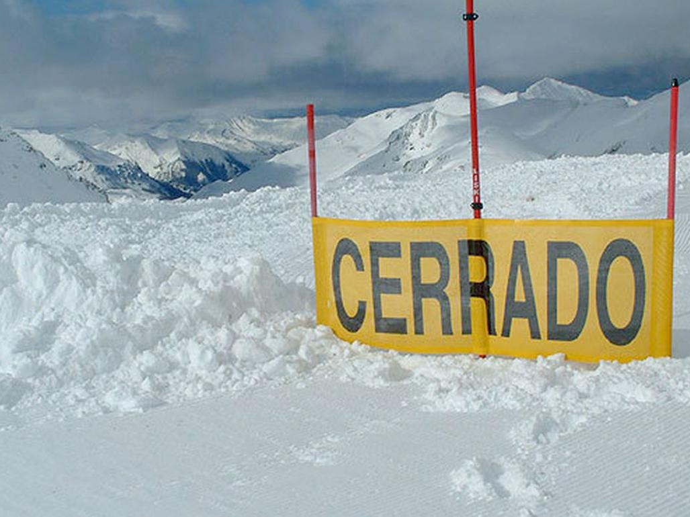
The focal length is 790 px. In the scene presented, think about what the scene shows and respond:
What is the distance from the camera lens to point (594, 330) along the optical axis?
522cm

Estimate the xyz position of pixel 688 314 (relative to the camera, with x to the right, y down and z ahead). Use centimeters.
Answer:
(268, 44, 621)

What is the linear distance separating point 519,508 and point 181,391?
2.44m

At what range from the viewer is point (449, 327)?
5.58 meters

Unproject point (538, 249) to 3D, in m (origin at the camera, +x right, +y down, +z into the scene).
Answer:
(1.29, -0.06, 5.28)

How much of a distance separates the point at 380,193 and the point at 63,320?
9.61 meters

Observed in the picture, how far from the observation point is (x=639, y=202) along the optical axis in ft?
37.4

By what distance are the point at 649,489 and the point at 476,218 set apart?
229 cm

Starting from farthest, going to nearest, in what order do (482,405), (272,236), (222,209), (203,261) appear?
(222,209)
(272,236)
(203,261)
(482,405)

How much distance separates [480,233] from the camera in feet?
17.8

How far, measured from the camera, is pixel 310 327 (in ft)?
20.1

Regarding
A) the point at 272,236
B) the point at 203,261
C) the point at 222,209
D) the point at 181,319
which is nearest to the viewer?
the point at 181,319

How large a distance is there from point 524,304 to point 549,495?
1.94 meters

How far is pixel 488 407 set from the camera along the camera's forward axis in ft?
15.4

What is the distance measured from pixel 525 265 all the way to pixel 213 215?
8.66m

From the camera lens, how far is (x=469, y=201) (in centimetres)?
1337

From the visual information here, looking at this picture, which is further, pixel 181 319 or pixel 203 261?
pixel 203 261

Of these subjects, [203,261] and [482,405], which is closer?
[482,405]

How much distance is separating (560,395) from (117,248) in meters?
3.97

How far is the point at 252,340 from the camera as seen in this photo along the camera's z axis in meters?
5.67

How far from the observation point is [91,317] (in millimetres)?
5740

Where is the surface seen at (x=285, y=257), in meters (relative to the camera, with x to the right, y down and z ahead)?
(-0.75, -0.01, 9.97)
